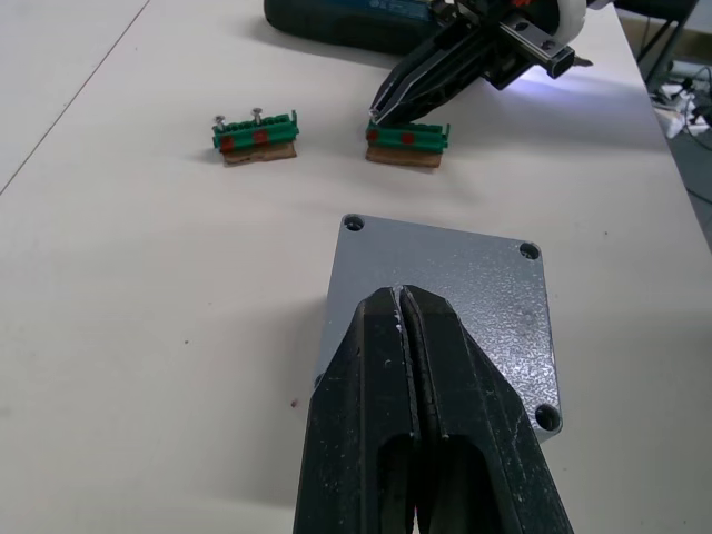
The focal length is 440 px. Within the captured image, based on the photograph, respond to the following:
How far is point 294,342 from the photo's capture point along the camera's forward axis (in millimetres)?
192

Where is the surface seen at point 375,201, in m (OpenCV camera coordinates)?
(0.011, -0.036, 0.247)

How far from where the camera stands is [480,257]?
15.0 cm

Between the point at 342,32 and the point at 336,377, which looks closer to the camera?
the point at 336,377

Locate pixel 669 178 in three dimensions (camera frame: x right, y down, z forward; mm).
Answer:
(207, -58, 287)

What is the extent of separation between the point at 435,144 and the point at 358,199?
0.055 meters

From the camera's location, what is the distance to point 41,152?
0.248m

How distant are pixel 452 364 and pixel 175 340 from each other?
155 mm

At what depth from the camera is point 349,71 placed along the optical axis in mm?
313

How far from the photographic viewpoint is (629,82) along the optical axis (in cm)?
35.0

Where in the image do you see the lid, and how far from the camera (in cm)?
[481, 294], 14.2 cm

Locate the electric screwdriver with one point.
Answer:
(333, 15)

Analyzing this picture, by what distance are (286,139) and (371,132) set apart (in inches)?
1.95

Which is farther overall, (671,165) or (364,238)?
(671,165)

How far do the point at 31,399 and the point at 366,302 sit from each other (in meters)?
0.162

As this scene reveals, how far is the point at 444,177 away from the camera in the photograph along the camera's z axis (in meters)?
0.262

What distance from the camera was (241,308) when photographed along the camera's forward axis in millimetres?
200

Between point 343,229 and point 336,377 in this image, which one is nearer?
point 336,377

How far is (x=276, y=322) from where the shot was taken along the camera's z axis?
0.648ft
